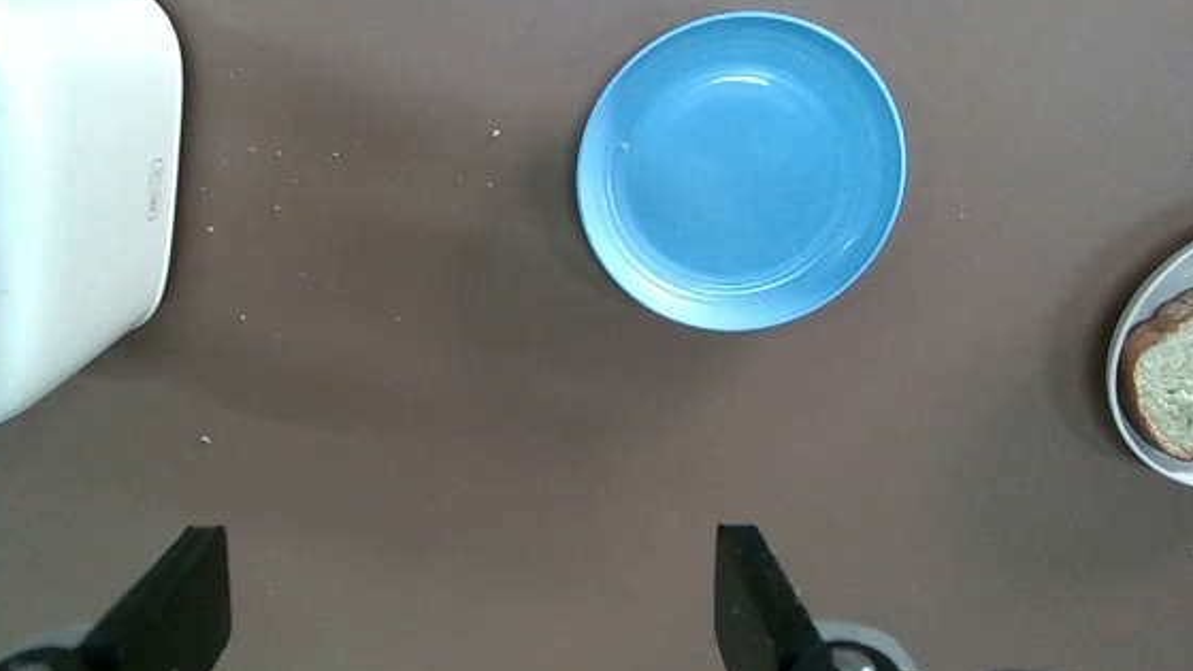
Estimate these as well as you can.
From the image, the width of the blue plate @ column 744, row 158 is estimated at 20 cm.
